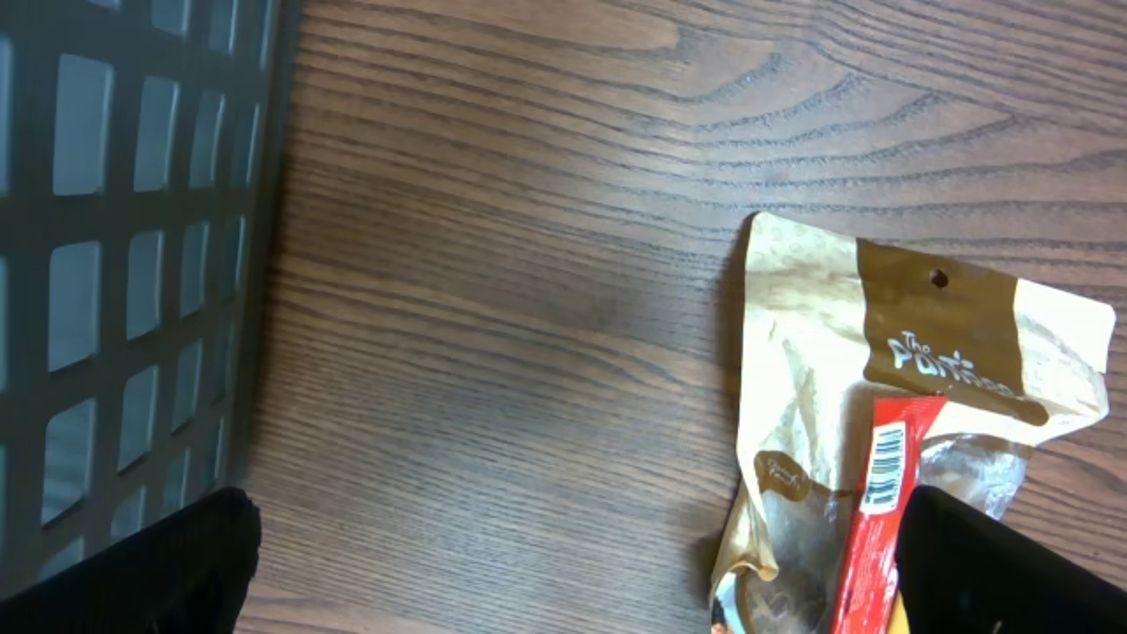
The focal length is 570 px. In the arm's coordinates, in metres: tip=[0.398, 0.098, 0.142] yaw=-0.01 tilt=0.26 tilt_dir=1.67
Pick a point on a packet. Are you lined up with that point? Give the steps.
Packet: at (877, 319)
Where the gripper would land: (573, 330)
Error right in the picture ~ 0.111 m
Error up in the picture ~ 0.012 m
Picture right, in the arm's axes = (cos(yaw), sin(yaw)) = (cos(-0.01), sin(-0.01)) = (1.000, -0.010)
Picture up, in the arm's axes = (-sin(yaw), cos(yaw)) = (0.010, 1.000)
Move = error right * picture right + error up * picture up = 0.111 * (1.000, -0.010) + 0.012 * (0.010, 1.000) = (0.111, 0.011) m
Target = tip + move = (0.398, 0.098) + (0.111, 0.011) = (0.509, 0.109) m
Distance to move = sqrt(0.111**2 + 0.011**2) = 0.112 m
Lined up (within 0.02 m)? 0.112 >= 0.02, so no
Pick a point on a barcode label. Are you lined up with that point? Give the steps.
Barcode label: at (886, 455)
Where the gripper would land: (573, 330)
Error right in the picture ~ 0.110 m
Error up in the picture ~ -0.033 m
Picture right, in the arm's axes = (cos(yaw), sin(yaw)) = (cos(-0.01), sin(-0.01)) = (1.000, -0.010)
Picture up, in the arm's axes = (-sin(yaw), cos(yaw)) = (0.010, 1.000)
Move = error right * picture right + error up * picture up = 0.110 * (1.000, -0.010) + (-0.033) * (0.010, 1.000) = (0.110, -0.034) m
Target = tip + move = (0.398, 0.098) + (0.110, -0.034) = (0.508, 0.064) m
Distance to move = sqrt(0.110**2 + (-0.034)**2) = 0.115 m
Lined up (within 0.02 m)? 0.115 >= 0.02, so no
